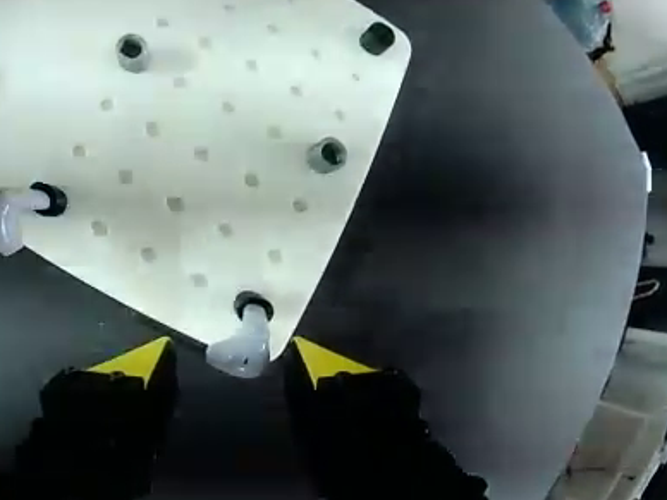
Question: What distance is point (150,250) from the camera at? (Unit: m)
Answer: Approximately 0.112 m.

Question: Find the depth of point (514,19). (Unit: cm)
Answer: Approximately 20.2 cm.

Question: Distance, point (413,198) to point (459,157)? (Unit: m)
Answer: Approximately 0.038 m.

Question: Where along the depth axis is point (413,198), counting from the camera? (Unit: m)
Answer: Approximately 0.161 m.

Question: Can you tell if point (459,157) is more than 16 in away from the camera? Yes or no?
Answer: No.

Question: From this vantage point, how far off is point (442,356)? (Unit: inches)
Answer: Approximately 6.9 in.

